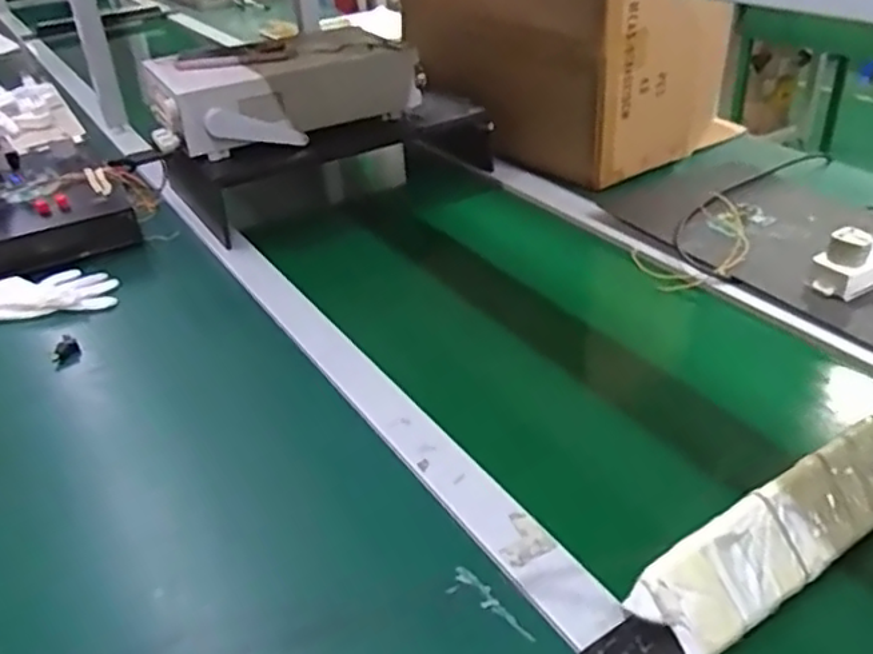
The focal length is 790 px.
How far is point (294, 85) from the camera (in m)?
1.10
